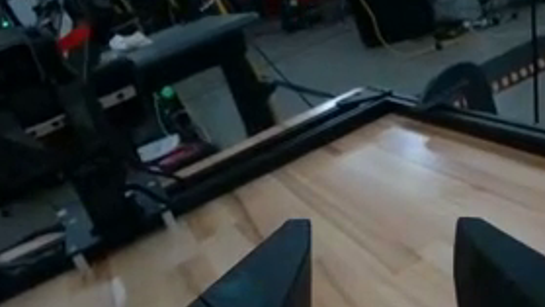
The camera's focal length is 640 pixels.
Say the depth of the point at [83, 114]. 0.536 meters
Is the camera more than 0.8 meters away from the point at [325, 214]? Write 1 for yes and 0 for no. 0
Roughly how far is the point at [83, 114] from the point at [510, 14] in the actual scene? 3.962 meters
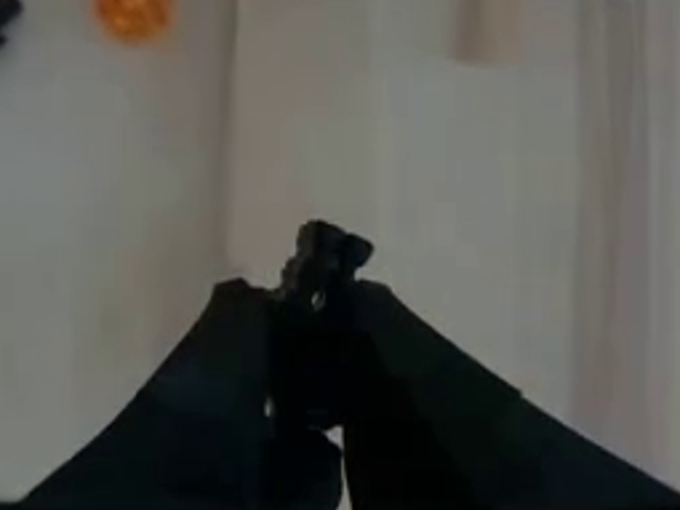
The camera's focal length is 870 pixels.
Say the depth of the point at [65, 185]. 0.245 meters
Is the camera more than 0.4 meters away from the point at [321, 145]? Write 1 for yes and 0 for no. 0
Roughly how far is the point at [644, 228] from the point at [628, 249] in the actual scene? 0.009 meters
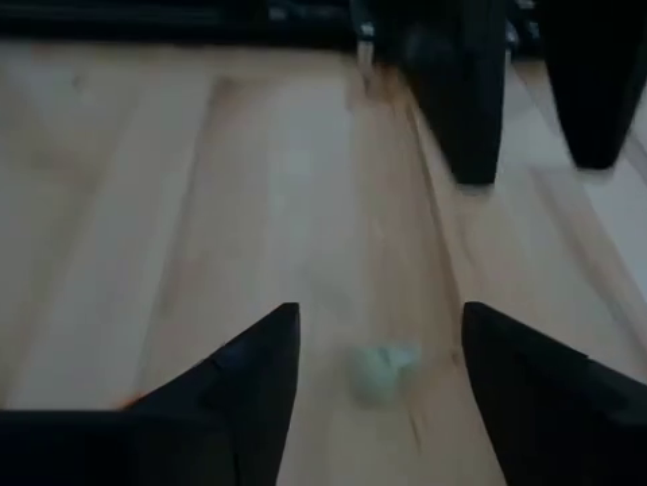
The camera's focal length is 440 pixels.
Say the depth of the point at [77, 29]. 0.334 meters
Is the camera more than 0.06 meters away from the point at [444, 64]? Write 1 for yes and 0 for no. 1
Roughly how far is the point at [77, 29] from the point at [409, 128] in the actual scene? 0.260 meters
